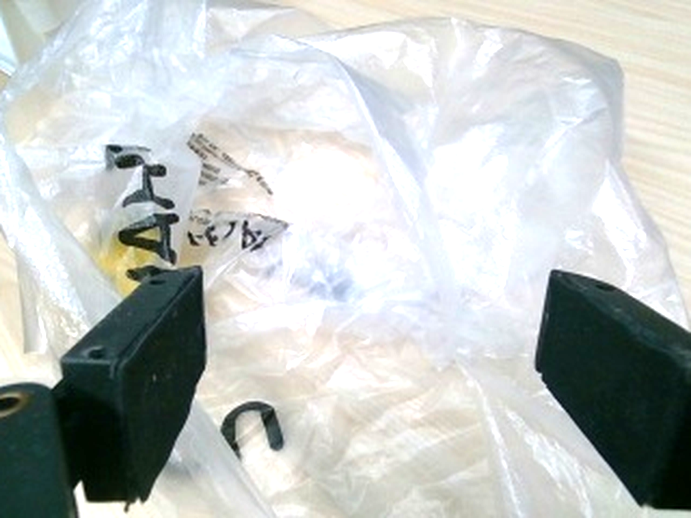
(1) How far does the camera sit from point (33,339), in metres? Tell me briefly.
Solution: Roughly 0.221 m.
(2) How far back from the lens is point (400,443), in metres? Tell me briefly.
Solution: Approximately 0.179 m.
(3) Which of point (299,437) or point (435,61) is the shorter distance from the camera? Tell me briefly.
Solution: That's point (299,437).
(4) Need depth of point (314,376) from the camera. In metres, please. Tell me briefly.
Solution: Point (314,376) sits about 0.196 m away.
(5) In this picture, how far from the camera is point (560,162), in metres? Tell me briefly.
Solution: I'd estimate 0.192 m.
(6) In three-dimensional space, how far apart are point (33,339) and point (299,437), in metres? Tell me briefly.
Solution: Just about 0.142 m.
